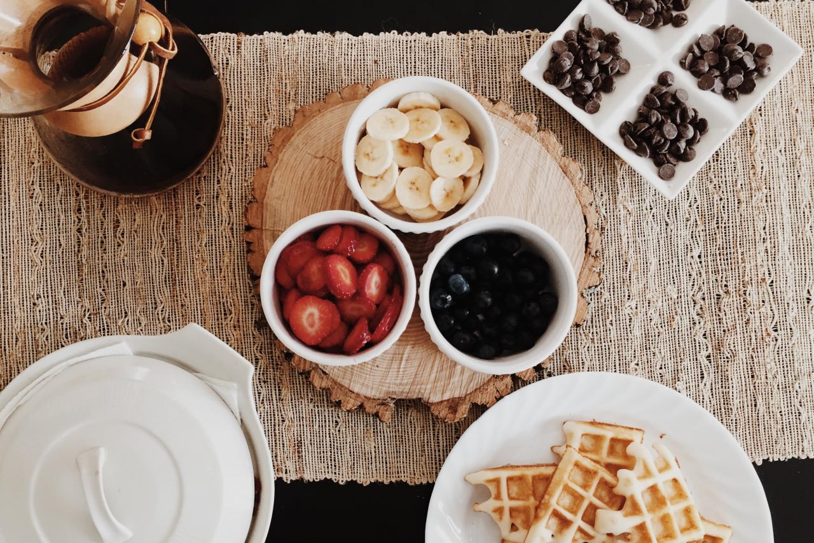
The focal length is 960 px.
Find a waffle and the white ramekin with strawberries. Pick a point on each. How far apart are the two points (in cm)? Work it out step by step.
Waffle: at (601, 443), depth ≈ 62.4 cm
White ramekin with strawberries: at (338, 288), depth ≈ 57.4 cm
Difference in the image plane ≈ 19.7 cm
Depth difference = 62.4 − 57.4 = 5.0 cm
Straight-line distance = √(difference in the image plane² + depth difference²) = √(19.7² + 5.0²) = 20.3 cm
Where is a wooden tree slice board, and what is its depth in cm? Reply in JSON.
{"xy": [513, 193], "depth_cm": 62.3}
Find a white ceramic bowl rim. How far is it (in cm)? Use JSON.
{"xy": [561, 292], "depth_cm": 59.8}
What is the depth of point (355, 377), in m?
0.619
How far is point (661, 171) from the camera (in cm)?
64.6
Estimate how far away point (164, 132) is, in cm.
58.4
